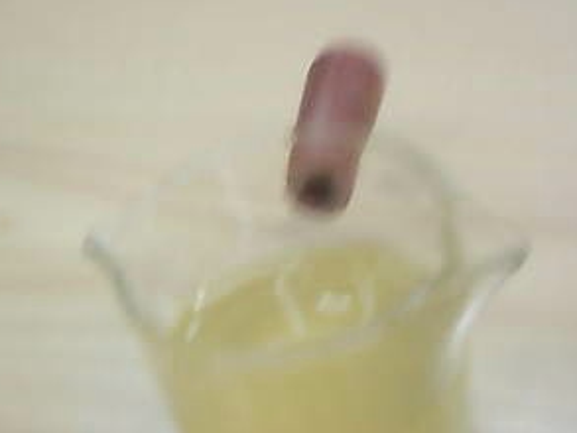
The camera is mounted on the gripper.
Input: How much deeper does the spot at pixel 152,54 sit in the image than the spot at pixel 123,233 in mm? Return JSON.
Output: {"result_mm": 76}
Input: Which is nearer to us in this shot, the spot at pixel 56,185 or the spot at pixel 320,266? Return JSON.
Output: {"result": "spot at pixel 320,266"}
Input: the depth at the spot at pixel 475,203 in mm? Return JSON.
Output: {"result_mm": 233}
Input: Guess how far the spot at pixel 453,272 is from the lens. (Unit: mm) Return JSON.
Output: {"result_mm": 206}
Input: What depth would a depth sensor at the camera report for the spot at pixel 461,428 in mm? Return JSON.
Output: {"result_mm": 177}
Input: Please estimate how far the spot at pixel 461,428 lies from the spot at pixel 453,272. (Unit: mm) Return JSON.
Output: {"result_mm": 41}
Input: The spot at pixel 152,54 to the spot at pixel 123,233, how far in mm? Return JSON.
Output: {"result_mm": 99}
